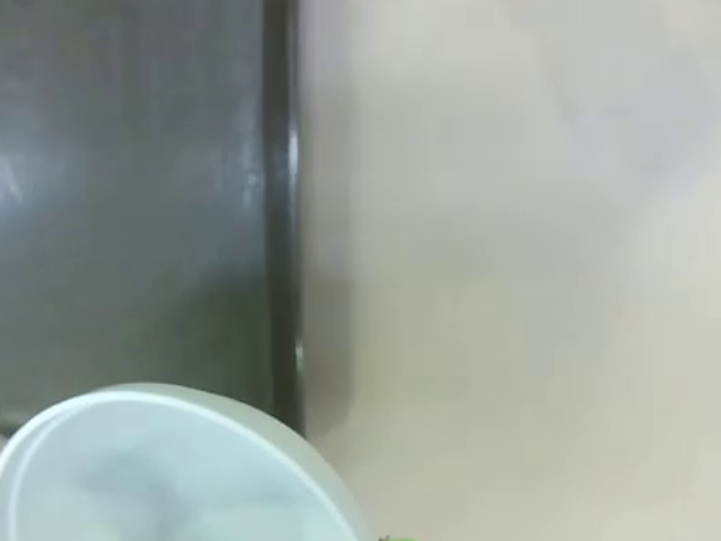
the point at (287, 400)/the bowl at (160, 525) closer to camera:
bowl at (160, 525)
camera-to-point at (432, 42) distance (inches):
10.5
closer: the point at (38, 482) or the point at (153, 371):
point at (38, 482)
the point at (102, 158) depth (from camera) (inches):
10.2
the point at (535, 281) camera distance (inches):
11.3
